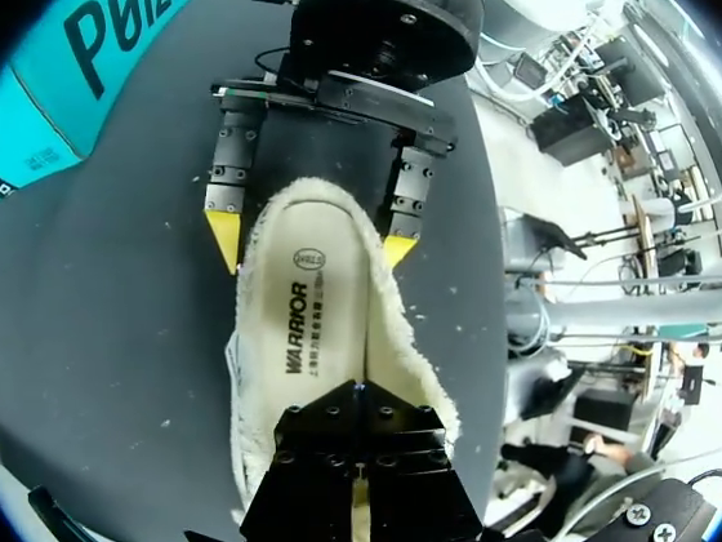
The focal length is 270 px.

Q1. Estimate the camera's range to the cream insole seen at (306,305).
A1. Approximately 0.15 meters.

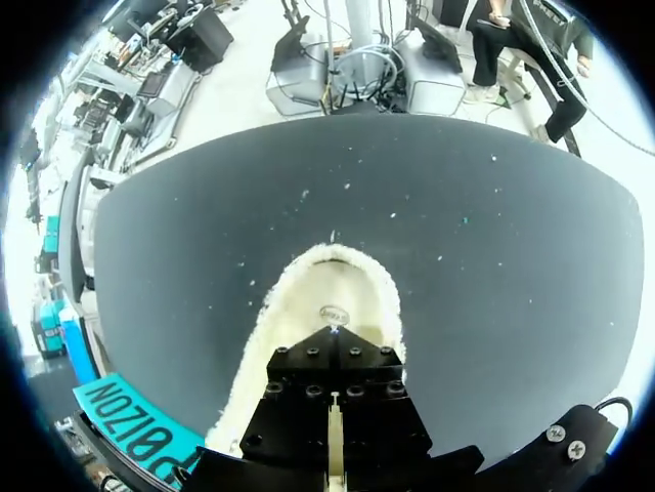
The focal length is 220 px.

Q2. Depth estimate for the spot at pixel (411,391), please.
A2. Estimated at 0.14 meters.

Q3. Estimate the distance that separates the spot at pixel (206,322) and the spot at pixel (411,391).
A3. Looks like 0.19 meters.

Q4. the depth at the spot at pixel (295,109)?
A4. Somewhere near 0.80 meters.

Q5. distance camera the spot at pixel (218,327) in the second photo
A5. 0.17 meters, roughly.

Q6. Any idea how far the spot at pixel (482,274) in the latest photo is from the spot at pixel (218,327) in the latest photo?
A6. The distance is about 0.22 meters.

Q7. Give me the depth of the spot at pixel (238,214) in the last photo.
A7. Looks like 0.17 meters.

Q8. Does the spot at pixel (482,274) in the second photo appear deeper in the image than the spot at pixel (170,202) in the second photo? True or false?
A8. False.

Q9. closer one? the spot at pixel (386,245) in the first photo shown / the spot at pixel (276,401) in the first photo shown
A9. Should be the spot at pixel (276,401) in the first photo shown.

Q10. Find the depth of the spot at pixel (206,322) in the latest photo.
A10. It's about 0.17 meters away.

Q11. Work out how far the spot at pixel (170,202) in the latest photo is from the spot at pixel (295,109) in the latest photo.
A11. About 0.84 meters apart.

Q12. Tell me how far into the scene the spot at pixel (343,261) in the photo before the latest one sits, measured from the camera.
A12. Close to 0.16 meters.

